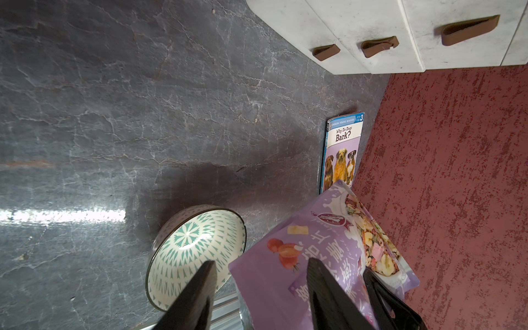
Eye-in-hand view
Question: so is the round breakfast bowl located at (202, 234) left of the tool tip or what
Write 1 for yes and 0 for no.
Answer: 1

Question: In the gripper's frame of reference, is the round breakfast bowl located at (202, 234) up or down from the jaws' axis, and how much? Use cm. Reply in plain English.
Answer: The up/down offset of the round breakfast bowl located at (202, 234) from the tool axis, in the tool frame, is 11.1 centimetres down.

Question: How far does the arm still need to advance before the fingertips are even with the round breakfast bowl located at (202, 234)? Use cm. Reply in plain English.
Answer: Depth-wise, along the approach, the round breakfast bowl located at (202, 234) lies in front of the fingers by 12.7 centimetres.

